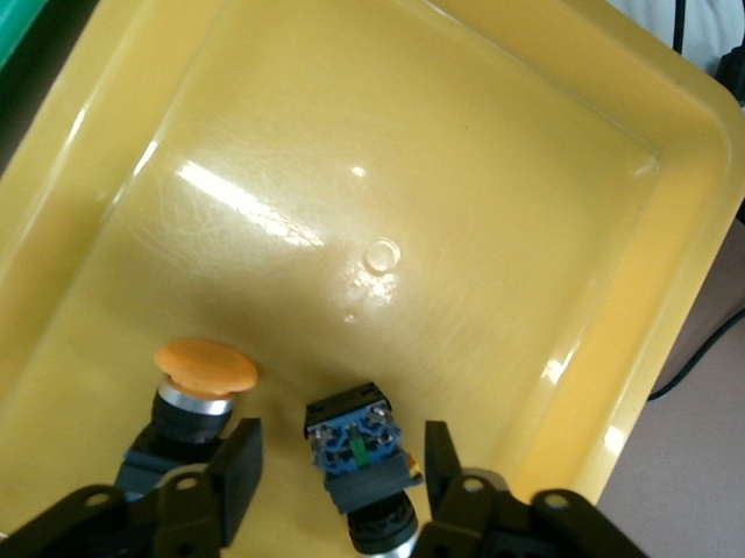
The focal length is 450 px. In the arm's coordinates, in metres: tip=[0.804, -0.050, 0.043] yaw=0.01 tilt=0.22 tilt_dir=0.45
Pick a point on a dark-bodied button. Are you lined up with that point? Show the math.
Dark-bodied button: pixel (362, 446)
Spot straight below the gripper: (339, 427)
Offset right in the picture ~ 0.009 m
Offset up in the picture ~ -0.008 m
Picture right, in the arm's axes = (cos(yaw), sin(yaw)) = (cos(0.01), sin(0.01)) = (1.000, 0.010)
Picture up, in the arm's axes = (-sin(yaw), cos(yaw)) = (-0.010, 1.000)
Move = offset right * picture right + offset up * picture up = 0.009 * (1.000, 0.010) + (-0.008) * (-0.010, 1.000) = (0.009, -0.008) m
Target = tip + move = (0.804, -0.050) + (0.009, -0.008) = (0.813, -0.058) m
Length of the move = sqrt(0.009**2 + (-0.008)**2) = 0.012 m
Lined up (within 0.02 m)? 0.012 < 0.02, so yes
